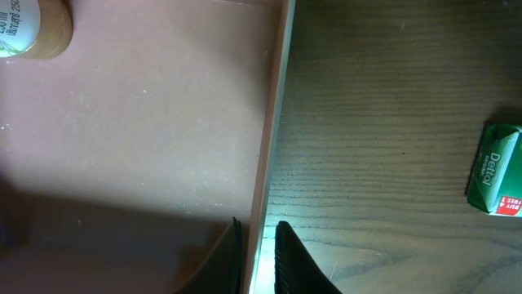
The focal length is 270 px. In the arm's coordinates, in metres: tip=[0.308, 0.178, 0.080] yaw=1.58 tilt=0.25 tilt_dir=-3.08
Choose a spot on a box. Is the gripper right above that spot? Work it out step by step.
Box: pixel (495, 183)
Spot straight below the gripper: (260, 175)
Offset right in the image ≈ 0.144 m
Offset up in the image ≈ 0.002 m
Image right, in the arm's axes = (cos(yaw), sin(yaw)) = (cos(1.58), sin(1.58)) = (-0.009, 1.000)
Image up, in the arm's axes = (-sin(yaw), cos(yaw)) = (-1.000, -0.009)
Move = offset right × image right + offset up × image up = 0.144 × (-0.009, 1.000) + 0.002 × (-1.000, -0.009) = (-0.003, 0.144) m
New position = tip + move = (0.308, 0.178) + (-0.003, 0.144) = (0.305, 0.322) m
Distance to move = √((-0.003)² + 0.144²) = 0.144 m
Lined up (within 0.02 m)? 0.144 ≥ 0.02, so no
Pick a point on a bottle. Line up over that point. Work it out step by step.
Bottle: pixel (35, 20)
Spot straight below the gripper: (260, 175)
Offset right in the image ≈ -0.120 m
Offset up in the image ≈ 0.091 m
Image right, in the arm's axes = (cos(yaw), sin(yaw)) = (cos(1.58), sin(1.58)) = (-0.009, 1.000)
Image up, in the arm's axes = (-sin(yaw), cos(yaw)) = (-1.000, -0.009)
Move = offset right × image right + offset up × image up = -0.120 × (-0.009, 1.000) + 0.091 × (-1.000, -0.009) = (-0.090, -0.121) m
New position = tip + move = (0.308, 0.178) + (-0.090, -0.121) = (0.218, 0.057) m
Distance to move = √((-0.090)² + (-0.121)²) = 0.151 m
Lined up already (within 0.02 m)? 0.151 ≥ 0.02, so no
